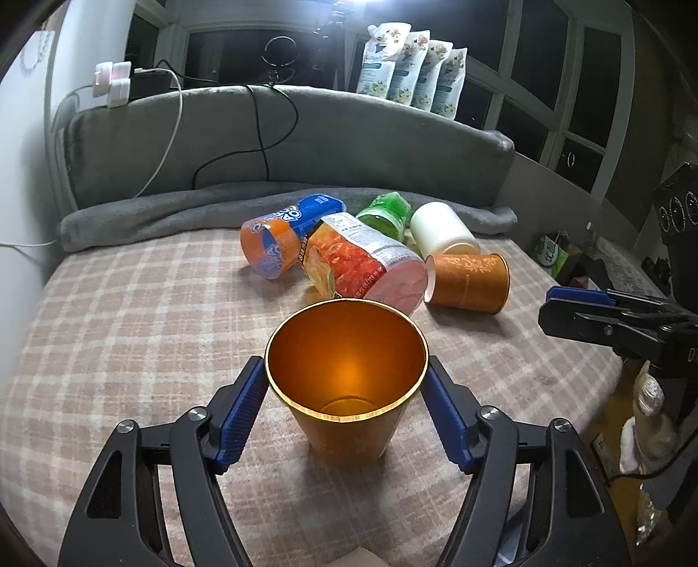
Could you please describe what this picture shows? A black gripper with blue pads holds a golden-orange cup over a checked cloth surface, with several cups and containers lying behind it and four pouches standing on a grey ledge near the windows.
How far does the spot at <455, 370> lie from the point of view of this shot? 21.8cm
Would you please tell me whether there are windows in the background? Yes, there are windows.
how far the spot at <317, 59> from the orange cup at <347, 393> 48.5cm
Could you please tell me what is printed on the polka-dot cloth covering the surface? The cloth is checked, not polka-dot.
